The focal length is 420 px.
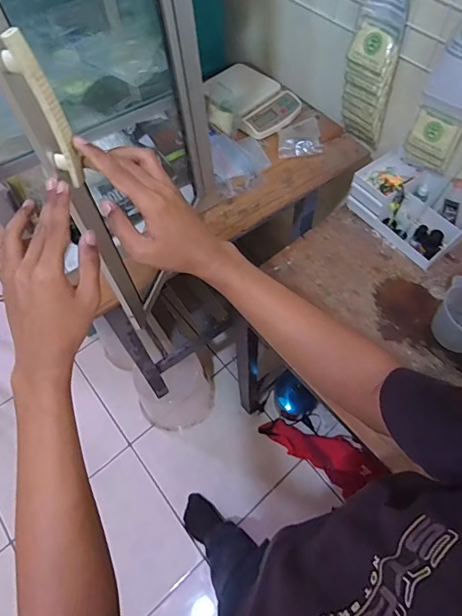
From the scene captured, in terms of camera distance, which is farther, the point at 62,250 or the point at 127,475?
the point at 127,475

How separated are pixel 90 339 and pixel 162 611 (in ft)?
2.621

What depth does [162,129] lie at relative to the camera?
72.0cm

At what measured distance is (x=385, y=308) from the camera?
0.805 m

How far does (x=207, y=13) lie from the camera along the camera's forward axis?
93.0 cm

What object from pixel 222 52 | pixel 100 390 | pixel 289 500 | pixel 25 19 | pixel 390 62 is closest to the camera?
pixel 25 19

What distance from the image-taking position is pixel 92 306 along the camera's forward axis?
394mm

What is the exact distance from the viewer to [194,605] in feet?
4.010

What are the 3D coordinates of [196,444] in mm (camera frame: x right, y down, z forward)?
(-106, 424, 1423)

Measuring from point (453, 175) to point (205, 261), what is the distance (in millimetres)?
638

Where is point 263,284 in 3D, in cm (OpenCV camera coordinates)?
(3.3, -2.6, 42.7)

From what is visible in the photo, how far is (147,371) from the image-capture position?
42.61 inches

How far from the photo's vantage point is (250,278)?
0.424 m

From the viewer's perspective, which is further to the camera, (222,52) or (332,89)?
(222,52)

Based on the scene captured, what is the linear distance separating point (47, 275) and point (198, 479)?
114.9cm

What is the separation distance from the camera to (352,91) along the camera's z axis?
816mm

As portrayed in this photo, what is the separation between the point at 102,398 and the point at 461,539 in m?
1.360

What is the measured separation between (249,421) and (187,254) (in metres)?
1.124

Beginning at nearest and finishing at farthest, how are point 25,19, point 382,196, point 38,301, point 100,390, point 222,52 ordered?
1. point 38,301
2. point 25,19
3. point 382,196
4. point 222,52
5. point 100,390

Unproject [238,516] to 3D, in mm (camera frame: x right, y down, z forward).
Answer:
(25, 596, 1325)

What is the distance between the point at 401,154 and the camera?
86.4 cm

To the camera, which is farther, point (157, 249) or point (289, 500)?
point (289, 500)

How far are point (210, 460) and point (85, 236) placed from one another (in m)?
1.141
